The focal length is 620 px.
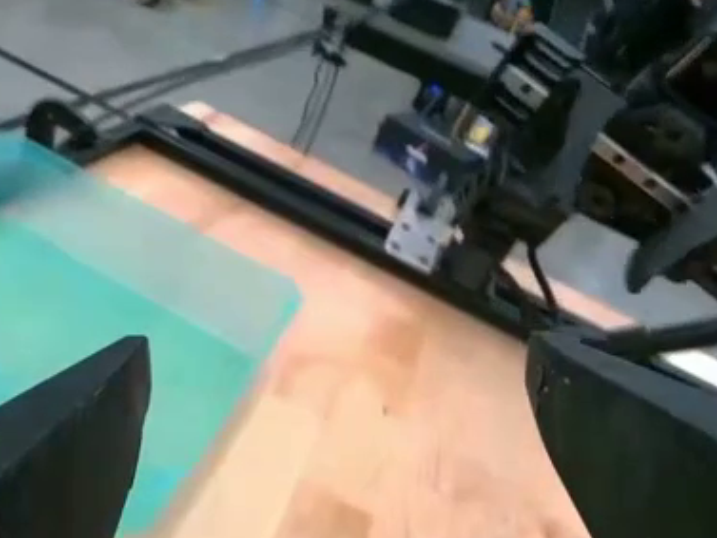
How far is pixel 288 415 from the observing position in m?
0.415

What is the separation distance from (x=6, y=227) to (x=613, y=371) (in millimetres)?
460

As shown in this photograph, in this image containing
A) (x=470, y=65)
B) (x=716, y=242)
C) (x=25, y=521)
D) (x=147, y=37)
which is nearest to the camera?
(x=25, y=521)

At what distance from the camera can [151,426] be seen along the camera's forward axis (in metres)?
0.360

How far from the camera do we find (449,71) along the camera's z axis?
0.991 m

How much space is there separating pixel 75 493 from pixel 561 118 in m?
0.320

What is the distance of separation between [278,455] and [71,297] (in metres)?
0.181

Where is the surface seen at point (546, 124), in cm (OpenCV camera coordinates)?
(10.2, -8.0, 35.1)

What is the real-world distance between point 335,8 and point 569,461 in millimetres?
1042

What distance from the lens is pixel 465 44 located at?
106.6 cm

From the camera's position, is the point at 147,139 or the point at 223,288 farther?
the point at 147,139

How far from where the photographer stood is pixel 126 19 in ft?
12.066

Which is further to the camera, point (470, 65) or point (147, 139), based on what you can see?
point (470, 65)

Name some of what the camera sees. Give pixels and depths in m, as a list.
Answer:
- teal tray (12, 301): 0.385 m

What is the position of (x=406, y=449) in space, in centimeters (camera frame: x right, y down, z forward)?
(3.1, 12.4, 43.6)

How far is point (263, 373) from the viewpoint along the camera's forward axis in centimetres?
43.7

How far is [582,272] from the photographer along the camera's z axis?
124.74 inches

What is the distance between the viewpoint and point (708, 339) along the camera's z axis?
58.6cm
